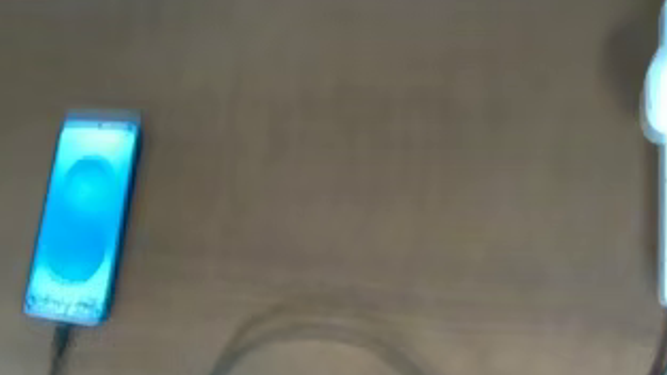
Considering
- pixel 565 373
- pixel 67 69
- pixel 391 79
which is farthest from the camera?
pixel 67 69

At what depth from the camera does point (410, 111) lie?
1.686 ft

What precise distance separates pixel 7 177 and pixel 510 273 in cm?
41.7

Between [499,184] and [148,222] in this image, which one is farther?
[148,222]

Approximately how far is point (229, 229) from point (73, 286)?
0.432 ft

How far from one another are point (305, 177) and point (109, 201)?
0.159m

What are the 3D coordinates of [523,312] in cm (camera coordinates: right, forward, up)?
(12.6, 46.4, -8.3)

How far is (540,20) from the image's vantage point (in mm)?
508

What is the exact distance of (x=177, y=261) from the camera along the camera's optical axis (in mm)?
527

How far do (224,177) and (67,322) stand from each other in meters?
0.169

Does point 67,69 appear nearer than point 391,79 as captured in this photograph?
No

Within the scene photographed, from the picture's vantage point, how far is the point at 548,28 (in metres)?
0.505

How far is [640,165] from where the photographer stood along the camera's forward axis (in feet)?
1.539

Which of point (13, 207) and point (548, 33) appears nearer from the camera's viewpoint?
point (548, 33)

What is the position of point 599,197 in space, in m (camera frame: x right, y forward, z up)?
(0.179, 0.470, -0.006)

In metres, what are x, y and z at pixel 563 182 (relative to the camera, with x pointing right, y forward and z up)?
(0.157, 0.477, 0.004)

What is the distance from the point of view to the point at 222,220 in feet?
1.728

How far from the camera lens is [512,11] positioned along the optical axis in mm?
514

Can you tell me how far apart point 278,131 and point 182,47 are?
11.6cm

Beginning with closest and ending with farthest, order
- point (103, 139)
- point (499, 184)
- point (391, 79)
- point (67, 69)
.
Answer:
point (499, 184) < point (391, 79) < point (103, 139) < point (67, 69)

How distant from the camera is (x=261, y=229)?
51.9 centimetres

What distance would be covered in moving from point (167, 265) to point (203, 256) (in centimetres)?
3.0

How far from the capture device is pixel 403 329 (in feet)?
1.569
